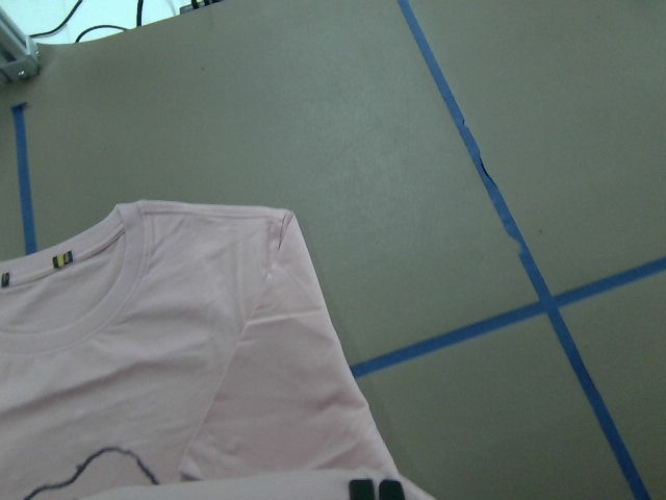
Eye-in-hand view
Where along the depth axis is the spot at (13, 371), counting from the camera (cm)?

38 centimeters

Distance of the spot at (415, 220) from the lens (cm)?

41 centimeters

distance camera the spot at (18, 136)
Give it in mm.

465 millimeters

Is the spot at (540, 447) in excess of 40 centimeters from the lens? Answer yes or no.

no

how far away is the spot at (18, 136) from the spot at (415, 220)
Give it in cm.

39 centimeters

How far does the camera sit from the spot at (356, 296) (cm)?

39 centimeters

